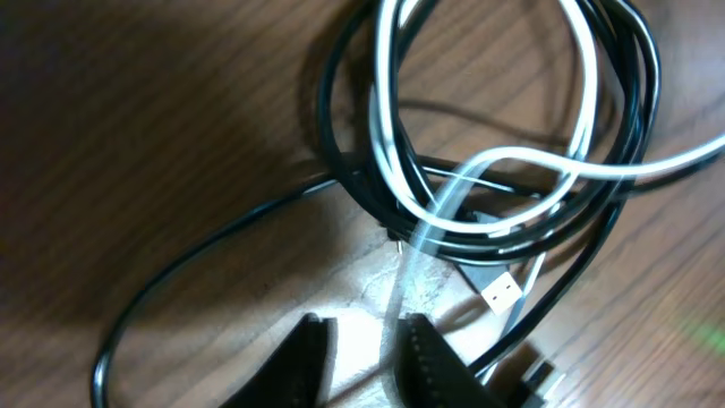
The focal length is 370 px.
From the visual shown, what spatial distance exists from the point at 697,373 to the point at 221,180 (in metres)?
0.22

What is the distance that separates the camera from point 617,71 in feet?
0.44

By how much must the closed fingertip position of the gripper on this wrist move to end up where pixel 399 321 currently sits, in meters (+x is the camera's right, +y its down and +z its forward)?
(0.013, 0.008, 0.036)

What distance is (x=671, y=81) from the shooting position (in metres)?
0.14

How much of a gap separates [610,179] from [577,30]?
5.5 cm

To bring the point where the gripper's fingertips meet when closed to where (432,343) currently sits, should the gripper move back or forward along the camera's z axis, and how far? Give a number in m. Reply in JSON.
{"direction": "back", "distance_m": 0.021}

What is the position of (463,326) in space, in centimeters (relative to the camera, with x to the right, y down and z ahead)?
(3.7, 4.6, 13.7)

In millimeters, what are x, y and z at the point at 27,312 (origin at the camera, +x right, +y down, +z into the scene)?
(-97, 31, 104)

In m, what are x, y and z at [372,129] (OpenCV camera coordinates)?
(0.002, -0.021, 0.105)

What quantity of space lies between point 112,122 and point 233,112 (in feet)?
0.11

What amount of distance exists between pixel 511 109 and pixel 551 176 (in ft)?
0.10

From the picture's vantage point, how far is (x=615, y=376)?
0.16 metres

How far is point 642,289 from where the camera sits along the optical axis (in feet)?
0.51

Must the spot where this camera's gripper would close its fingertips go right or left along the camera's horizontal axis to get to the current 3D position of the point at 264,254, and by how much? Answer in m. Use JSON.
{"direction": "left", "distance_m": 0.031}

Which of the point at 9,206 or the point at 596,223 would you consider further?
the point at 596,223

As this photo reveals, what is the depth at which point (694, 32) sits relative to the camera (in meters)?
0.14

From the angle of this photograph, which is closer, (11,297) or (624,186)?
(11,297)

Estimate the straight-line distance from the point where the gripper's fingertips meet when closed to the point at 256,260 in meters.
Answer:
0.04

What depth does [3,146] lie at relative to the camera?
0.10m

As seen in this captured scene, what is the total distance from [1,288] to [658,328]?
0.24 m

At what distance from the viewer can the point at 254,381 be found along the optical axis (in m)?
0.06

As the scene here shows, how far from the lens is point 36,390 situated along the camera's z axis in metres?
0.11

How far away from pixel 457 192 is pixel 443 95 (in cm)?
3.3

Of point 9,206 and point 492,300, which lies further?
point 492,300

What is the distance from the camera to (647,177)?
0.480ft
